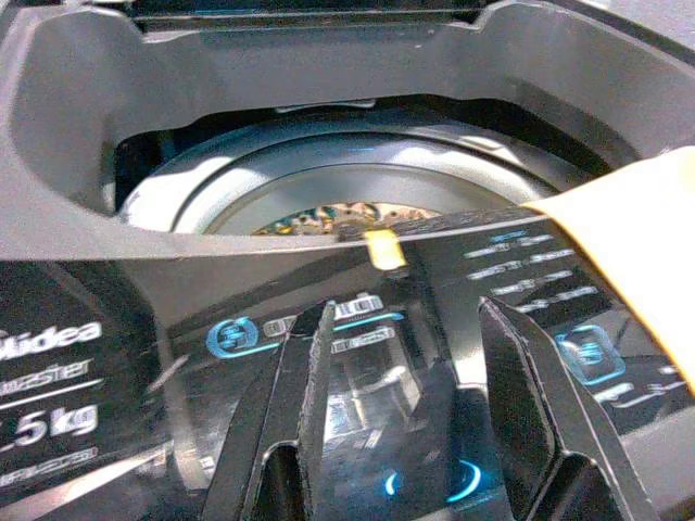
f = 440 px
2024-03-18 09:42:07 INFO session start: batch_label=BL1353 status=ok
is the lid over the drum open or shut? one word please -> open
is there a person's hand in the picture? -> no, there isn't
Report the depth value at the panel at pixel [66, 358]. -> 11.1 cm.
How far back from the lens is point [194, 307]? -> 12.2 cm.
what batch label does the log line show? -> it's BL1353
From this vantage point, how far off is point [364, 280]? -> 13.6 cm.
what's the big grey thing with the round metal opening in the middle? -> it's a top-loading washing machine.
